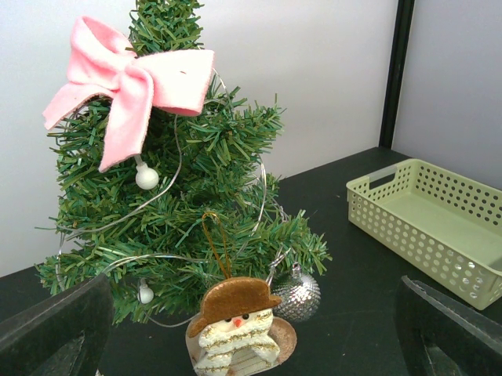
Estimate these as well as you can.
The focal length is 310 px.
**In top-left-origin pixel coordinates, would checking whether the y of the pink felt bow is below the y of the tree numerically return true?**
yes

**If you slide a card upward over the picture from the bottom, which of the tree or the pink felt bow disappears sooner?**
the tree

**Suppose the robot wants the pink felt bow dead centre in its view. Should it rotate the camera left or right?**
left

